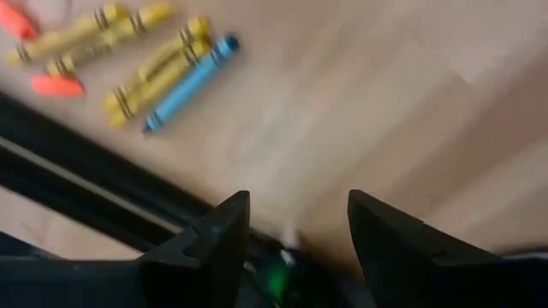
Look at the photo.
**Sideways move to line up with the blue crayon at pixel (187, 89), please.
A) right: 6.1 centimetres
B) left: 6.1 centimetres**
B

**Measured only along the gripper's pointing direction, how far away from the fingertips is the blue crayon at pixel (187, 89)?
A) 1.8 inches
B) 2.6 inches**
B

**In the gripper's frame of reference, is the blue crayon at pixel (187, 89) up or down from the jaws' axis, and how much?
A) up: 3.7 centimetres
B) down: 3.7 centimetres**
A

